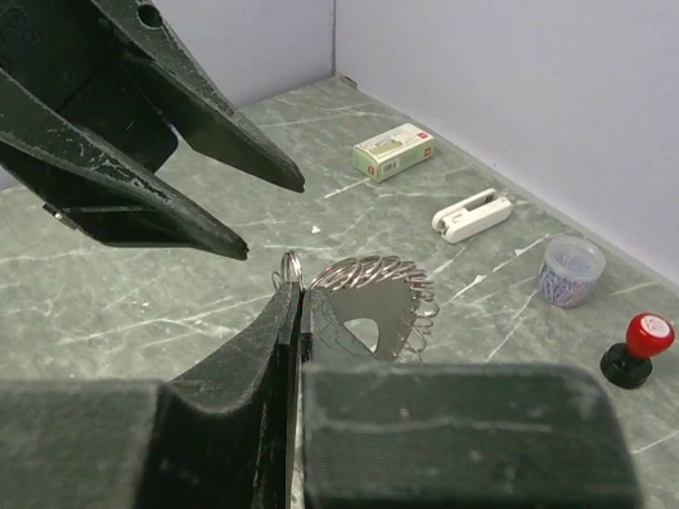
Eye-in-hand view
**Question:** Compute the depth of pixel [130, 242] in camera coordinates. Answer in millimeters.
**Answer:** 208 mm.

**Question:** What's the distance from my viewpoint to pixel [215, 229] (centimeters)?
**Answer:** 17.3 cm.

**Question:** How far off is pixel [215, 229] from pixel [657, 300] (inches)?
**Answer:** 22.5 in.

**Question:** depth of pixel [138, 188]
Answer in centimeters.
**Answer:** 16.8 cm.

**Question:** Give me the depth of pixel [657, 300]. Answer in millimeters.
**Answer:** 576 mm.

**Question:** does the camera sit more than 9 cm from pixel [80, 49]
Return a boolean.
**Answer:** True

